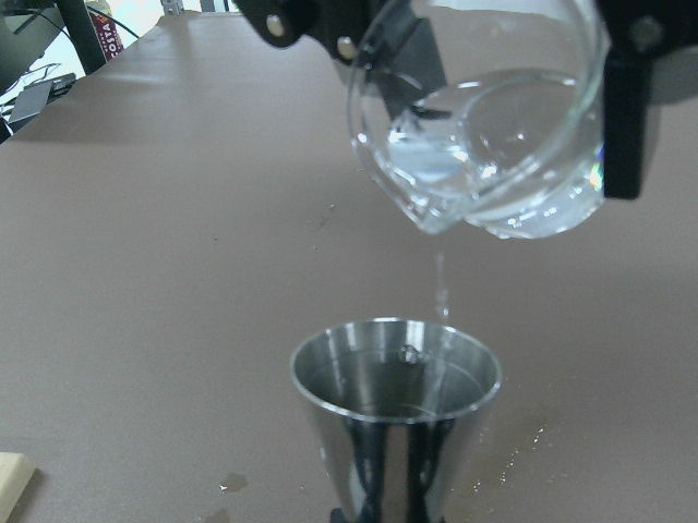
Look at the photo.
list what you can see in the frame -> A black gripper, a clear container of liquid, a shiny metal cup, a brownish-grey tabletop with wet spots, a pale object at the left edge, and some dark equipment and cables at the top left.
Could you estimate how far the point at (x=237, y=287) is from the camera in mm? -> 413 millimetres
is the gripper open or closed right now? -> Closed around a clear container
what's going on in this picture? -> A gripper is tilting a clear container to pour clear liquid into a metal cup on a table.
